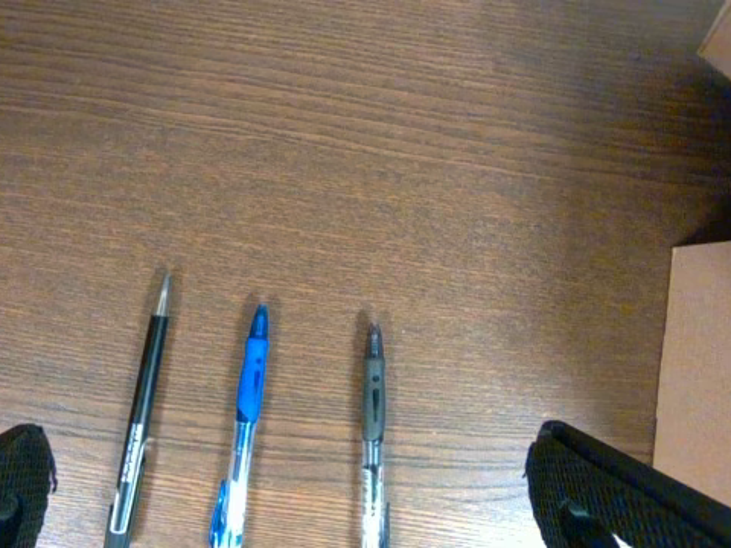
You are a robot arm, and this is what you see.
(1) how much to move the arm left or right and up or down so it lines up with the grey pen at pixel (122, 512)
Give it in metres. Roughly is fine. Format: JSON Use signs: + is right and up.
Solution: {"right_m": -0.09, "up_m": -0.14}
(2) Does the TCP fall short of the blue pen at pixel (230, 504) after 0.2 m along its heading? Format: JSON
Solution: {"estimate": false}
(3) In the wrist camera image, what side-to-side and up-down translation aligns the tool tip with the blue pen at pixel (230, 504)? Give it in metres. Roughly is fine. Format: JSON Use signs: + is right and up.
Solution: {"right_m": -0.03, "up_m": -0.14}
